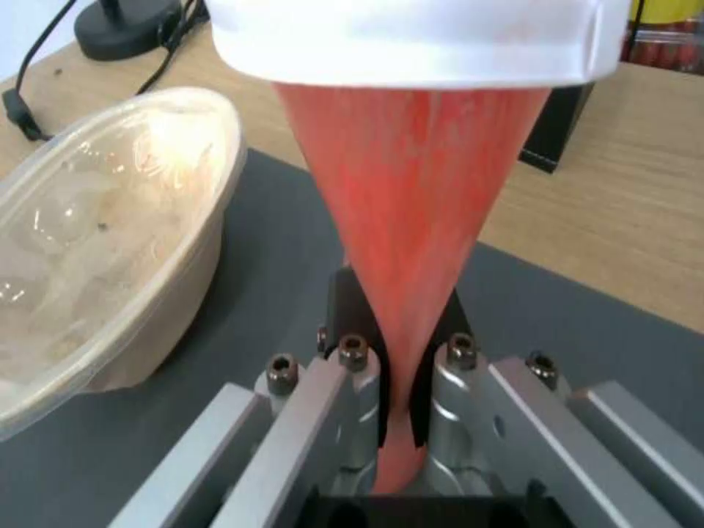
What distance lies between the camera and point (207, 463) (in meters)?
0.06

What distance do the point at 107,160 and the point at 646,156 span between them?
1.376 ft

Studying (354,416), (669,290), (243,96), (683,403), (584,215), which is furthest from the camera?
(243,96)

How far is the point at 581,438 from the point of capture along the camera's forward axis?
6.5 cm

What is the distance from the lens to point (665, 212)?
0.25m

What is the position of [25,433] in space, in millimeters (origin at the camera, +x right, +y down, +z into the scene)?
(-195, 75, 208)

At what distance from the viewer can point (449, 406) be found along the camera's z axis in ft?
0.31

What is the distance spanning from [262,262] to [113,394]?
0.11 metres

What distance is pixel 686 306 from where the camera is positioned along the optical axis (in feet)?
0.70

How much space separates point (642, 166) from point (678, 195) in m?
0.03

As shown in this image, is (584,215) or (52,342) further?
(584,215)

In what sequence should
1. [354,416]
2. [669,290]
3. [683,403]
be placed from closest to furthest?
[354,416]
[683,403]
[669,290]

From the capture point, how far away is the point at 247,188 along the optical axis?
30.7cm

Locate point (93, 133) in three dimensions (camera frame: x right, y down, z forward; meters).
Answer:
(-0.189, -0.071, 0.254)

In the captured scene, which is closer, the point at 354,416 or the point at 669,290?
the point at 354,416

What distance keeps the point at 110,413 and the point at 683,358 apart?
32.9 cm

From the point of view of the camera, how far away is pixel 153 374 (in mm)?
221

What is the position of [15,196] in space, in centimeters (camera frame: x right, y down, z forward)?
(-21.4, -3.2, 22.1)

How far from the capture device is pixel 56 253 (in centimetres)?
22.9

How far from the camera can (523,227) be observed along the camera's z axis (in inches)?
10.14

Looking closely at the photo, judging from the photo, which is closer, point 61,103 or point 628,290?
point 628,290

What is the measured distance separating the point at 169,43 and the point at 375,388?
1.676 feet
